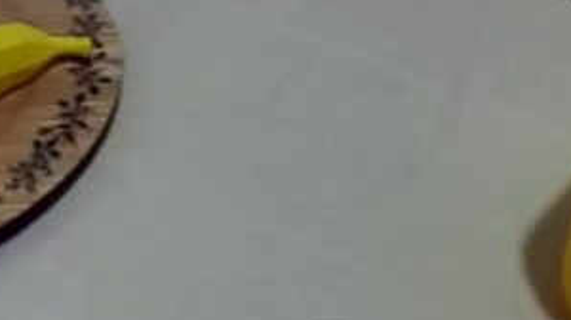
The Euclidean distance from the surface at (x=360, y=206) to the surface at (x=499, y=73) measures eighteen centimetres.
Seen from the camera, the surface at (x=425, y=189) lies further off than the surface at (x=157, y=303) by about eight centimetres.
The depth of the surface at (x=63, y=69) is forty centimetres.
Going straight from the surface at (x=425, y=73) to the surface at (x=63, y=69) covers twenty-three centimetres.
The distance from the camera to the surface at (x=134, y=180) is thirty-six centimetres.
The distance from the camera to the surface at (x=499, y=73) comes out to forty-nine centimetres.
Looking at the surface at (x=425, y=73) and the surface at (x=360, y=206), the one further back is the surface at (x=425, y=73).
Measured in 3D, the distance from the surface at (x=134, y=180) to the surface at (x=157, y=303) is seven centimetres.
